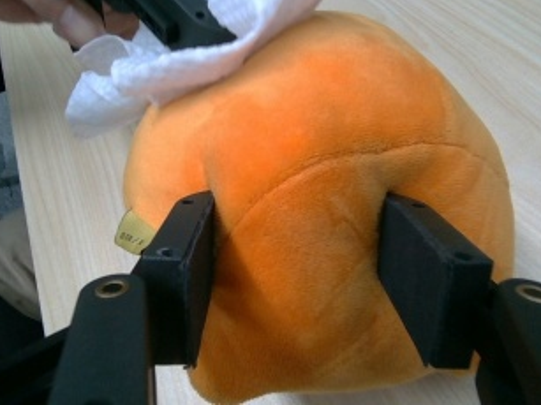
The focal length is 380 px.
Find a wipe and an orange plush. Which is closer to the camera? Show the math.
Wipe: at (138, 74), depth ~ 12.1 cm
Orange plush: at (337, 125), depth ~ 10.0 cm
Compare the depths: 10.0 < 12.1
Answer: orange plush
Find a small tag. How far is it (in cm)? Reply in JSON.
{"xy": [134, 235], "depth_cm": 12.3}
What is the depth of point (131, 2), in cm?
13.0
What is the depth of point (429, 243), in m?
0.072
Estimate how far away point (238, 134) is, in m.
0.108
